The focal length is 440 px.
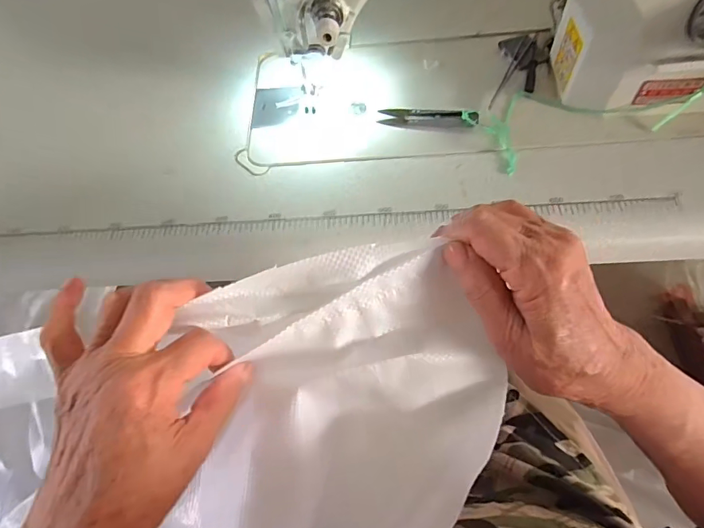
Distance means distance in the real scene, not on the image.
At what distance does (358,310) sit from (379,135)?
248 millimetres

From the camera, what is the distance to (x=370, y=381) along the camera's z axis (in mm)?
245

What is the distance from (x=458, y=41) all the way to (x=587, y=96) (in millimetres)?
166

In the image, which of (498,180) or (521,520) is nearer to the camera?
(521,520)

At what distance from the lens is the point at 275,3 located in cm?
34.6

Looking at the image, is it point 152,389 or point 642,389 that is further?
point 642,389

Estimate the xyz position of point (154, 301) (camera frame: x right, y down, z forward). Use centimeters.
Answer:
(-9.7, 1.8, 21.6)

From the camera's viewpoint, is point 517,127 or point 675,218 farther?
point 517,127

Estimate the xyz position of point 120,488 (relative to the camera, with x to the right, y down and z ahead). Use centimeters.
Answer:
(-9.8, 9.5, 18.6)

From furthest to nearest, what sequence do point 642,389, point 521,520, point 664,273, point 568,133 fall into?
point 664,273 → point 568,133 → point 521,520 → point 642,389

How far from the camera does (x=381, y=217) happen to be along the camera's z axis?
0.387 m

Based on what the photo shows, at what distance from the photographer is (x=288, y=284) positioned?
23.9cm

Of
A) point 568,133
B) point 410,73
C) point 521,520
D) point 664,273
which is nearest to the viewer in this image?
point 521,520

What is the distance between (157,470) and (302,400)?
80 mm

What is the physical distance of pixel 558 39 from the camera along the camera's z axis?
0.430 meters

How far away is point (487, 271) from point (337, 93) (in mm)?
314

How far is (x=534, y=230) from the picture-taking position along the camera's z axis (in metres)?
0.220

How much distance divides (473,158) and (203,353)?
0.983ft

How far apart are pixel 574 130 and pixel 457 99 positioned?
0.377 ft

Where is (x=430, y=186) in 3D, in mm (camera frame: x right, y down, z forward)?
(71, -70, 401)

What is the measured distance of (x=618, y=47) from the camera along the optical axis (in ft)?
1.174

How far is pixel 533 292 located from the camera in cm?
20.4

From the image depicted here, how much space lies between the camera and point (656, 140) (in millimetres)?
400
